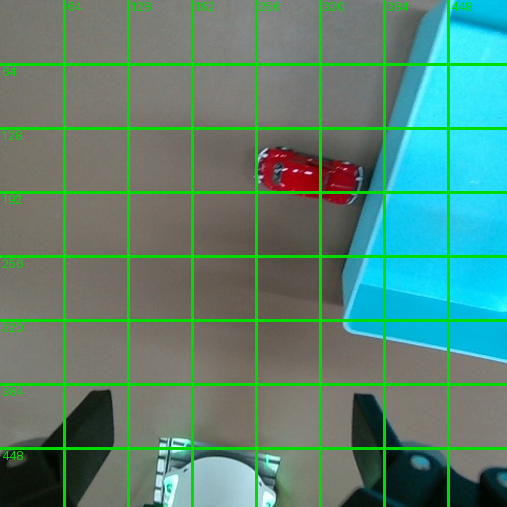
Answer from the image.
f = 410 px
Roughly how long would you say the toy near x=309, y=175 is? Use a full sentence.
The longest visible dimension of the toy near x=309, y=175 is 4.5 inches.
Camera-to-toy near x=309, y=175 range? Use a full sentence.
The camera sees the toy near x=309, y=175 at a depth of 16.6 inches.
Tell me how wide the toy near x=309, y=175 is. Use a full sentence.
The toy near x=309, y=175 is approximately 1.7 inches in width.
